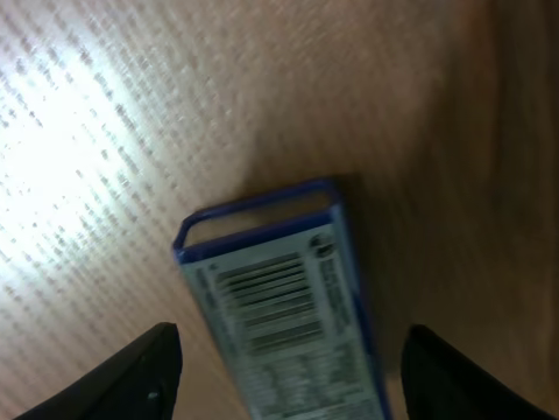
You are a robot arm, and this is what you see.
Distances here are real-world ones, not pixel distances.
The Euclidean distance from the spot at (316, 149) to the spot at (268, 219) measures 24 millimeters.
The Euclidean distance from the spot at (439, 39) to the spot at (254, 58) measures 44 millimeters.
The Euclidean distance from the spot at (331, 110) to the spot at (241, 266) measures 44 millimeters.
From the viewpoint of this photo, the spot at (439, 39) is 89 millimeters away.
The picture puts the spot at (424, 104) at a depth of 94 millimeters.
